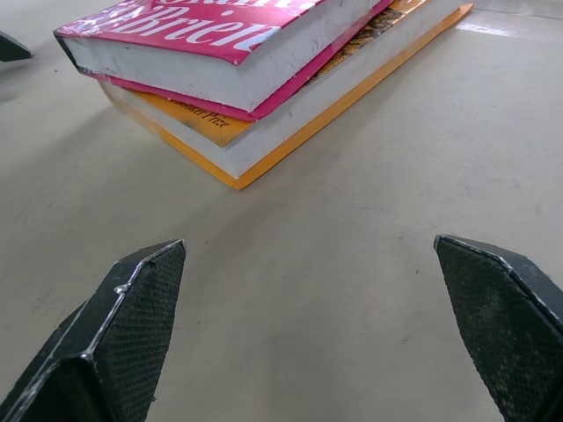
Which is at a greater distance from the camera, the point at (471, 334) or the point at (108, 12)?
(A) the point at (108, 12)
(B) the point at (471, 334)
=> A
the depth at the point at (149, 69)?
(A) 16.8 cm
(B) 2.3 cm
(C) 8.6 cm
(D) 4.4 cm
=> A
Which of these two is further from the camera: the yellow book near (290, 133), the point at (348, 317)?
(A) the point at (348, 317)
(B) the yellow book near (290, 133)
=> B
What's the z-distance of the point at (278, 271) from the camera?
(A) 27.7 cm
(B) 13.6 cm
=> B
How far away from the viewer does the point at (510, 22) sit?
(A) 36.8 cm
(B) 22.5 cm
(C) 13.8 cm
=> B
